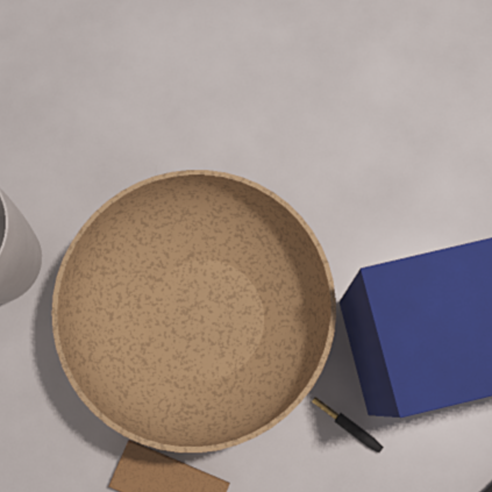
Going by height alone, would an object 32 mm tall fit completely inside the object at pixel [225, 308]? Yep.
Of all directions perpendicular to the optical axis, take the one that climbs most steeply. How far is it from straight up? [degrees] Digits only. 78
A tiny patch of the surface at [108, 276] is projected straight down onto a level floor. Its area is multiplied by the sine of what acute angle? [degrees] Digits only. 38
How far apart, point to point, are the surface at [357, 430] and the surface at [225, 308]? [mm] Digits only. 109
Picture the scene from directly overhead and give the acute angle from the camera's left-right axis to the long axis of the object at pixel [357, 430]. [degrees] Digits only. 37
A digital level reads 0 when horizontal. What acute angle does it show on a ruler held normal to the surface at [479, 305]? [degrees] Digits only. 90
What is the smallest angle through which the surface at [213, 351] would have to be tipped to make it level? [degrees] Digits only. 0
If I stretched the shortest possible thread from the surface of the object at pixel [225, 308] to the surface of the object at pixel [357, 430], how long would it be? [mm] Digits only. 27
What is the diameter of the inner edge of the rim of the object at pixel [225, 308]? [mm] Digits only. 148
